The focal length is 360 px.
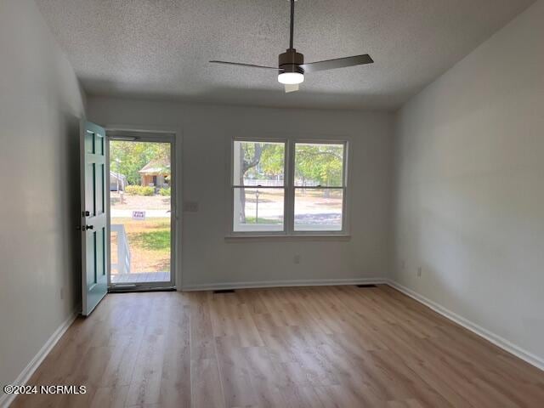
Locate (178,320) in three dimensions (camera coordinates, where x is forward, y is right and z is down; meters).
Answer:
(3.70, -0.97, 1.21)

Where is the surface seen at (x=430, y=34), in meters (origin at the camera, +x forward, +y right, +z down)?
(3.33, 1.48, -1.59)

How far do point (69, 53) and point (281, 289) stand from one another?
3.63 meters

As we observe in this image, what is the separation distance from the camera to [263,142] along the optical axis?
4.86m

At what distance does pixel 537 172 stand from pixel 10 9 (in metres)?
4.07

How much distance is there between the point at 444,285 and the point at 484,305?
587 millimetres

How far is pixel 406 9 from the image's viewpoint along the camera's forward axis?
9.84 feet

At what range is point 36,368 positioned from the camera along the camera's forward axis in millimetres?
2668

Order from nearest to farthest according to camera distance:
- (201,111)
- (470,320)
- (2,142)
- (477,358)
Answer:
(2,142) < (477,358) < (470,320) < (201,111)

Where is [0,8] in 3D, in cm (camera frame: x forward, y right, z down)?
(222, -170, -122)

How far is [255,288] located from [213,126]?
2234mm

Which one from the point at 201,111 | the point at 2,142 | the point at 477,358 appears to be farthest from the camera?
the point at 201,111

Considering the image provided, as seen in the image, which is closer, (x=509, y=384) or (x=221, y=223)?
(x=509, y=384)

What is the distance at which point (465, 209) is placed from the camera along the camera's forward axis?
146 inches

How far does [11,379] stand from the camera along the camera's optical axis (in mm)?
2314

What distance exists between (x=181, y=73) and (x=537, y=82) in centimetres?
332

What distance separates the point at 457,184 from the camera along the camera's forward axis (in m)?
3.84

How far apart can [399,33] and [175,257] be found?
3.66 m

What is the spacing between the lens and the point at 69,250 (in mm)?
3613

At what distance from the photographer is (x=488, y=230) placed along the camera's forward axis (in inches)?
134

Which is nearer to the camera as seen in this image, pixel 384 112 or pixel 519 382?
pixel 519 382

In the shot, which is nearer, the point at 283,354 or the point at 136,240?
the point at 283,354

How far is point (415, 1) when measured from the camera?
9.52 feet
